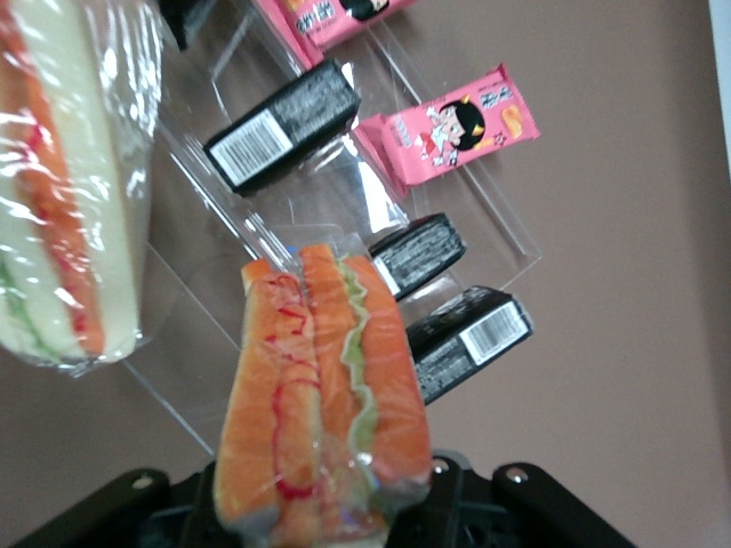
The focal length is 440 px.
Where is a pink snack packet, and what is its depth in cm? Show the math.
Position in the image: (417, 143)
Edge pixels: (373, 161), (521, 98)
Apparent span = sqrt((521 - 373)^2 + (161 - 98)^2) = 161 px
Real span ≈ 11.1 cm
Depth = focal length * real span / apparent span = 440 * 11.1 / 161 = 30.3 cm
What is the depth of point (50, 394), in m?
0.317
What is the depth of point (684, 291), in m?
0.408
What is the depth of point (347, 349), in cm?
11.0
